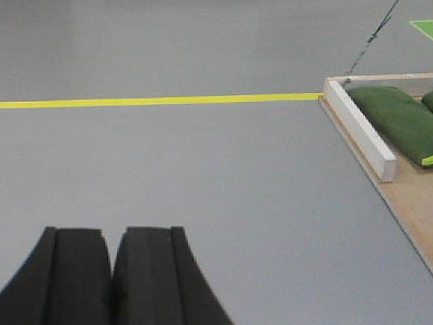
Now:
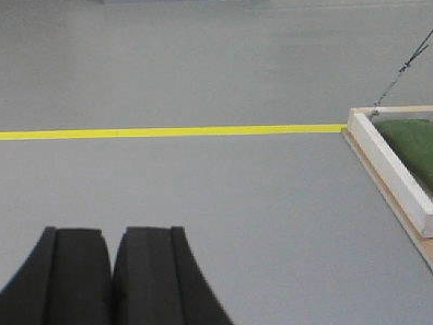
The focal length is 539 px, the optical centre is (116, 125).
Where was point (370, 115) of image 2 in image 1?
[343, 83]
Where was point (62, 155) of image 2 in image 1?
[68, 120]
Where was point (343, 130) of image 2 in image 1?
[320, 97]
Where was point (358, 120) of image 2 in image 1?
[331, 87]
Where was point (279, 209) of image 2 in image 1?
[259, 161]
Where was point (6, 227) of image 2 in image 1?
[19, 177]
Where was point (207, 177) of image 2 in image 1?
[196, 137]
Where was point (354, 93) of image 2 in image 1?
[333, 67]
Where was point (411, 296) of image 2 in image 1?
[369, 226]
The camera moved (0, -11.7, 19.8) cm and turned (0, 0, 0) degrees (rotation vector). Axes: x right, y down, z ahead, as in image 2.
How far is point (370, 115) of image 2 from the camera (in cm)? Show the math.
Same point in image 1: (343, 83)
Lens distortion: small
Without the rotation = (343, 83) rotated by (0, 0, 0) degrees = (343, 83)
Shift in y = 83 − 115 = -32 px
Pixels from centre = 83 − 125 = -42 px
Depth = (focal length × move down − pixels from centre × move ahead) / shift = (539 × (-11.7) − (-42) × 19.8) / (-32) = (-6306.3 − (-831.6)) / (-32) = -5474.7 / (-32) = 171.1 cm
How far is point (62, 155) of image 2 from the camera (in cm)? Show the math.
Same point in image 1: (68, 120)
Lens distortion: small
Without the rotation = (68, 120) rotated by (0, 0, 0) degrees = (68, 120)
Shift in y = 120 − 155 = -35 px
Pixels from centre = 120 − 125 = -5 px
Depth = (focal length × move down − pixels from centre × move ahead) / shift = (539 × (-11.7) − (-5) × 19.8) / (-35) = (-6306.3 − (-99)) / (-35) = -6207.3 / (-35) = 177.4 cm
